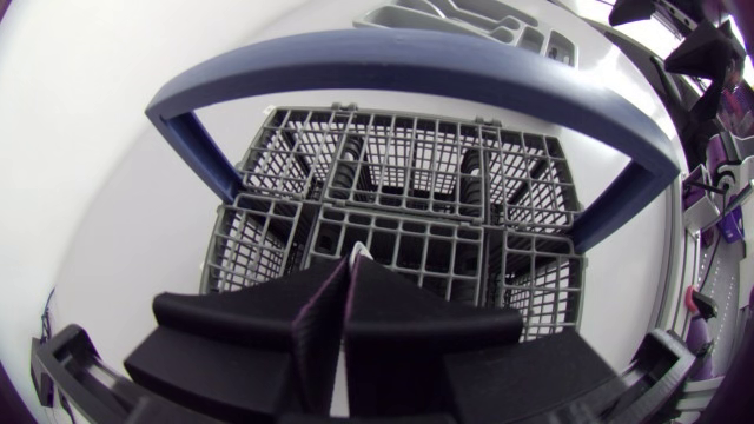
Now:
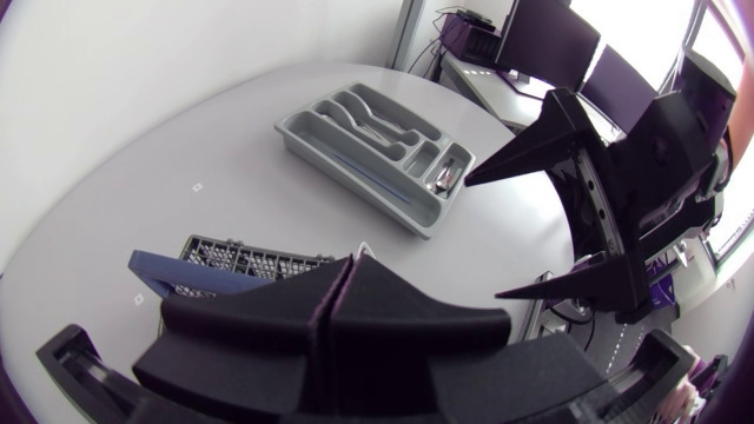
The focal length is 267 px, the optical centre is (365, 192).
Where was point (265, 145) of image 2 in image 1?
hidden
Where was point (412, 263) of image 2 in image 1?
hidden
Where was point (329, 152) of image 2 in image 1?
hidden
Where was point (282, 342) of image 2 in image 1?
on the gripper
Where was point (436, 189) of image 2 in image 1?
hidden
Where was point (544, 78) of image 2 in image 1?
out of view
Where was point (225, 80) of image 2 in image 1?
[276, 9]
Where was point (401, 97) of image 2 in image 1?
out of view
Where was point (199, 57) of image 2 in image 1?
out of view
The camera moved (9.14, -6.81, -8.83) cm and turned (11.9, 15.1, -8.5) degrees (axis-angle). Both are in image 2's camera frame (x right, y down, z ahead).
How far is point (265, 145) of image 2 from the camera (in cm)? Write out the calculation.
Match in image 1: hidden, so can't triangulate
Depth ≈ 52.7 cm
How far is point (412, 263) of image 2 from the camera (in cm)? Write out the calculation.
Match in image 1: hidden, so can't triangulate
Depth ≈ 42.2 cm
